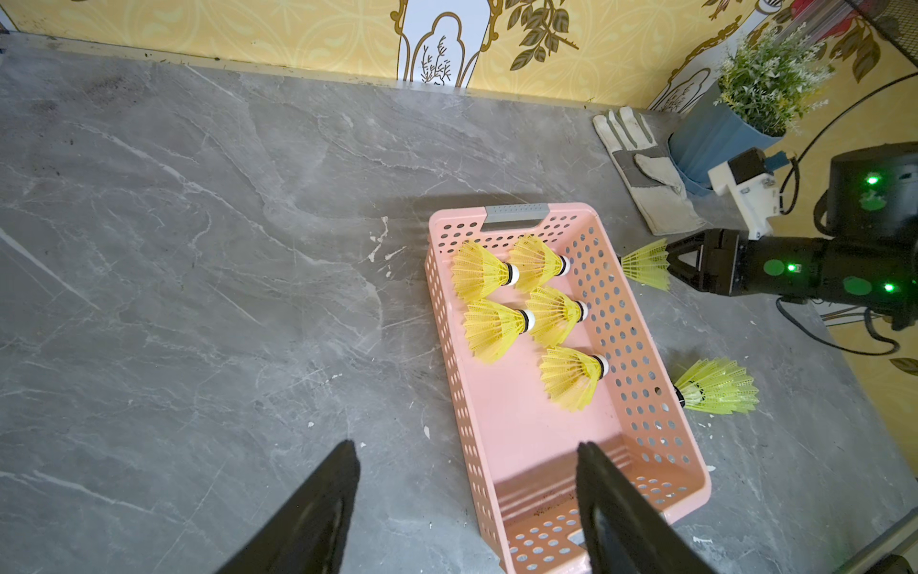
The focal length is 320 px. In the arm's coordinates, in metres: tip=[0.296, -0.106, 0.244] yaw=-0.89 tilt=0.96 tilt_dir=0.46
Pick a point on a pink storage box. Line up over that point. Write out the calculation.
Pink storage box: at (521, 437)
Spot straight below the gripper: (387, 451)
Error right in the image ≈ 0.138 m
Error up in the image ≈ 0.010 m
Image right, in the arm's axes = (cos(yaw), sin(yaw)) = (cos(-0.89), sin(-0.89)) = (0.629, -0.777)
Image up, in the arm's axes = (-sin(yaw), cos(yaw)) = (0.777, 0.629)
Move = error right × image right + error up × image up = 0.138 × (0.629, -0.777) + 0.010 × (0.777, 0.629) = (0.095, -0.101) m
Goal = tip + move = (0.296, -0.106) + (0.095, -0.101) = (0.391, -0.207) m
Length of the move = √(0.095² + (-0.101)²) = 0.139 m
Already lined up (within 0.02 m)? 0.139 ≥ 0.02, so no
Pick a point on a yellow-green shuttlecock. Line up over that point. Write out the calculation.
Yellow-green shuttlecock: at (715, 389)
Spot straight below the gripper: (387, 451)
Error right in the image ≈ 0.372 m
Error up in the image ≈ 0.056 m
Image right, in the arm's axes = (cos(yaw), sin(yaw)) = (cos(-0.89), sin(-0.89)) = (0.629, -0.777)
Image up, in the arm's axes = (-sin(yaw), cos(yaw)) = (0.777, 0.629)
Move = error right × image right + error up × image up = 0.372 × (0.629, -0.777) + 0.056 × (0.777, 0.629) = (0.278, -0.254) m
Goal = tip + move = (0.296, -0.106) + (0.278, -0.254) = (0.574, -0.360) m
Length of the move = √(0.278² + (-0.254)²) = 0.377 m
Already lined up (within 0.02 m)? 0.377 ≥ 0.02, so no
